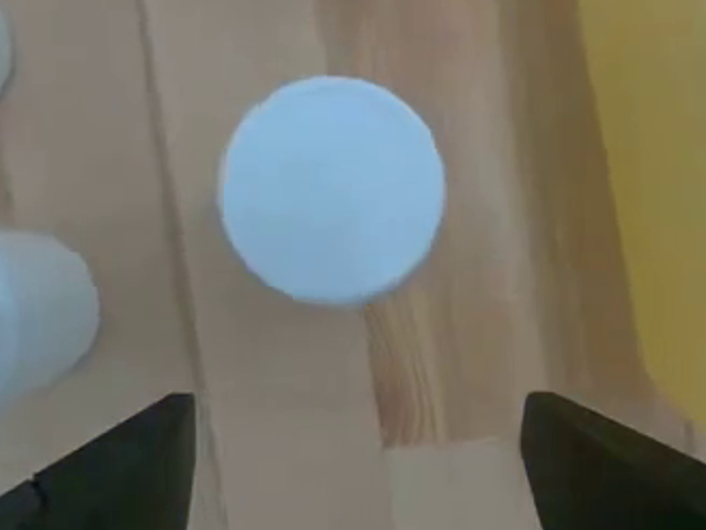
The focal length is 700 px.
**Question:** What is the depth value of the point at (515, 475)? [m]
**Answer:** About 0.182 m

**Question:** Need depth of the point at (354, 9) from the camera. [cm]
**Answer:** About 17.9 cm

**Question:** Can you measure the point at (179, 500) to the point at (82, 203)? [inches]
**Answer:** About 4.4 in

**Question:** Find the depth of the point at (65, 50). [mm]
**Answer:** About 178 mm

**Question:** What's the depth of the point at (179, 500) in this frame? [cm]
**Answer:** About 9.1 cm

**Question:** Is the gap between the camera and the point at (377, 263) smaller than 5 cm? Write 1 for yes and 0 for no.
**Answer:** 0

